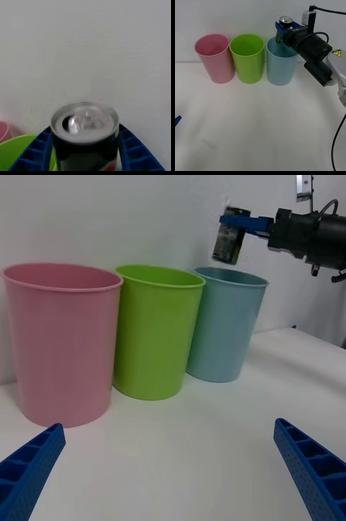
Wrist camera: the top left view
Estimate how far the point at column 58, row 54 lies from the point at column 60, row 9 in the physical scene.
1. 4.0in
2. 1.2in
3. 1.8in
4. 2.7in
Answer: 4
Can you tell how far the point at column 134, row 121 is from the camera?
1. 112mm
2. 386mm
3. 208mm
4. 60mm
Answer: 3
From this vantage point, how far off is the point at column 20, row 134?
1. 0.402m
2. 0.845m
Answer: 1
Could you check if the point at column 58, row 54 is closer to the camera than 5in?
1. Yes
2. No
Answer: 2
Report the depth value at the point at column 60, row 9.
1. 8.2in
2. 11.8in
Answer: 1
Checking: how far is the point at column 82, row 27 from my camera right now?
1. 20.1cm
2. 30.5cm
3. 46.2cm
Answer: 1
